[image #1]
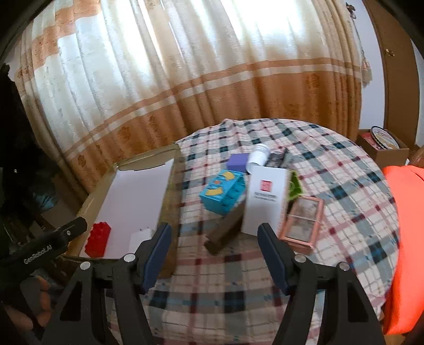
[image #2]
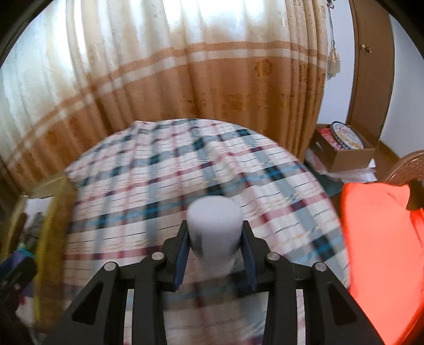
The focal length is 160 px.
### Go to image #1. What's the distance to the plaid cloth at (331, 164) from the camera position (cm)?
22.3 centimetres.

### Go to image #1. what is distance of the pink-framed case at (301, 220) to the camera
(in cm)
16.1 centimetres.

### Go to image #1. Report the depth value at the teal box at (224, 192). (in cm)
21.7 centimetres.

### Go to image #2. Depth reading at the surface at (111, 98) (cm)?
41.7 centimetres.

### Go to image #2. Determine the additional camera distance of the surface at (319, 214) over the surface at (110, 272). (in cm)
8.5 centimetres.

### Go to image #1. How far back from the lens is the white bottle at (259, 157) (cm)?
25.7 centimetres.

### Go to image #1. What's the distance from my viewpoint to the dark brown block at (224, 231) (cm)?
17.6 centimetres.

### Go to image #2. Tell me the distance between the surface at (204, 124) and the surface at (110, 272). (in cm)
29.7 centimetres.

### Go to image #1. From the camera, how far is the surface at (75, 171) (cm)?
78.3 centimetres.

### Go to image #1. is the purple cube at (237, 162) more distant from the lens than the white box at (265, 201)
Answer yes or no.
Yes.

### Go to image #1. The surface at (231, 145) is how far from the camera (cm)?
38.6 centimetres.

